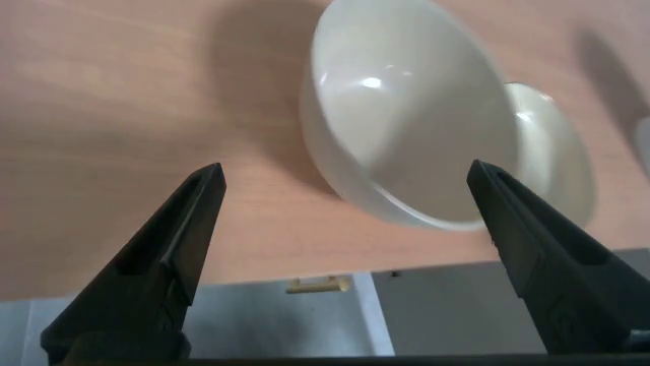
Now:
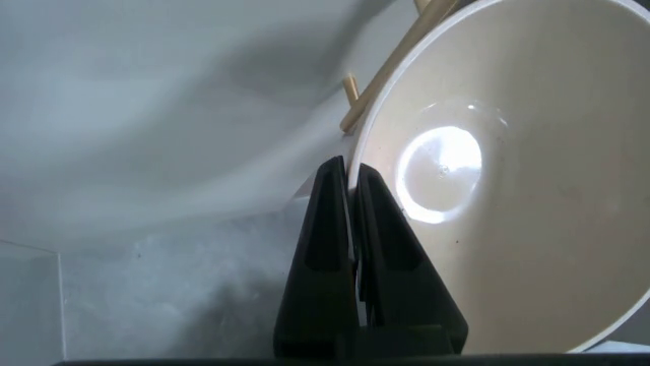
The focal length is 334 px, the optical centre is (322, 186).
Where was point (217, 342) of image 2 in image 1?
out of view
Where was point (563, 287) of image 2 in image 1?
out of view
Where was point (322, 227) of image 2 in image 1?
on the gripper
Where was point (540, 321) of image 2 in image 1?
out of view
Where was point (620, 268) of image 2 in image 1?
out of view
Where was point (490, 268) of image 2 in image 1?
out of view
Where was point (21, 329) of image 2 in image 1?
out of view
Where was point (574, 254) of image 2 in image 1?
out of view
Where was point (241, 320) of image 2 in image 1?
out of view
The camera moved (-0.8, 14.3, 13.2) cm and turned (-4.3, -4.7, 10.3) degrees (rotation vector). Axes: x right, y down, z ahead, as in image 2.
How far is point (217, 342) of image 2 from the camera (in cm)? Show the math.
Same point in image 1: out of view, so can't triangulate
Estimated depth ≈ 66.3 cm
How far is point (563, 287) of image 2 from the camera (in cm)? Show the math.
Same point in image 1: out of view, so can't triangulate
Estimated depth ≈ 15.2 cm
